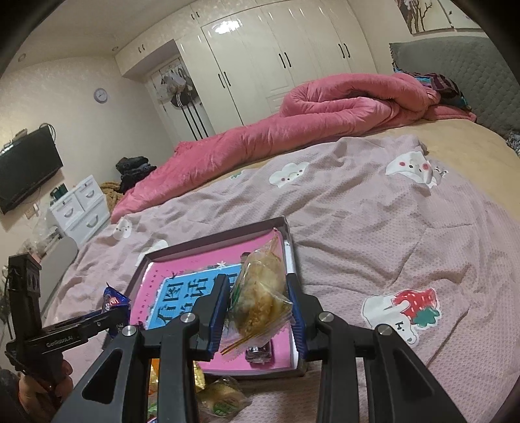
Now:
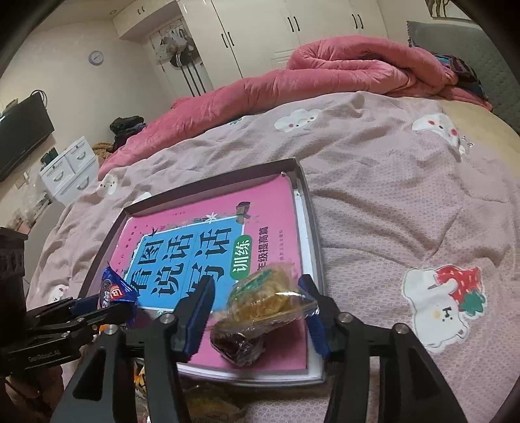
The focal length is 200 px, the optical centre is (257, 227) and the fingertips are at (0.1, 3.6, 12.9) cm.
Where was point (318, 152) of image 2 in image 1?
[304, 206]
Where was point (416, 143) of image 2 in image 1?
[386, 187]
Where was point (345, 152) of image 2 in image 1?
[324, 206]
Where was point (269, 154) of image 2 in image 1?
[264, 210]
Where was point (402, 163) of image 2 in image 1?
[370, 211]
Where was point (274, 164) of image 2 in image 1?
[267, 221]
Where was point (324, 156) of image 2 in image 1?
[308, 210]
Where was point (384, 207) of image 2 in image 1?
[350, 251]
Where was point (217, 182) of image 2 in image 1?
[224, 236]
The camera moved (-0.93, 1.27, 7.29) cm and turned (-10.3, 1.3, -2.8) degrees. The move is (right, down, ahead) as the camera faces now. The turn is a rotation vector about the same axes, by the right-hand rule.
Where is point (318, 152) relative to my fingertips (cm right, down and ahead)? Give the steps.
In image 1: (304, 206)
Lens distortion: too large to triangulate
Estimated depth ~ 25.1 cm
Right of the camera ~ 8.4 cm
Down from the camera ~ -10.3 cm
Offset = (right, down, depth) - fingertips = (8.4, -10.3, 25.1) - (0.1, 3.6, 12.9) = (8.3, -13.9, 12.2) cm
Is that point where the fingertips would close? no
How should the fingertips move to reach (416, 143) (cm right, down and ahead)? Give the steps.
In image 1: (386, 187)
Lens distortion: too large to triangulate
Estimated depth ~ 18.7 cm
Right of the camera ~ 21.4 cm
Down from the camera ~ -11.4 cm
Offset = (right, down, depth) - fingertips = (21.4, -11.4, 18.7) - (0.1, 3.6, 12.9) = (21.3, -15.0, 5.8) cm
Is that point where the fingertips would close? no
